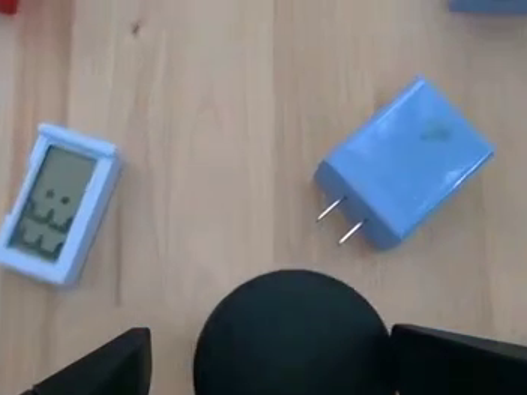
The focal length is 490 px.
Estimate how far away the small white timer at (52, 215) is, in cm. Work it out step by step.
Real size ≈ 6.0 cm
Edges: (28, 274), (86, 136)
Apparent size = √((86 − 28)² + (274 − 136)²) = 150 px
Distance = focal length × real size / apparent size = 490 × 6.0 / 150 = 19.6 cm
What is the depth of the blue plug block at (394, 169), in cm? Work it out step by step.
Real size ≈ 5.9 cm
Edges: (345, 215), (458, 112)
Apparent size = √((458 − 345)² + (215 − 112)²) = 153 px
Distance = focal length × real size / apparent size = 490 × 5.9 / 153 = 18.9 cm
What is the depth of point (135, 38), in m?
0.223
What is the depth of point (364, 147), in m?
0.190
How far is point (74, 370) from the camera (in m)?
0.083
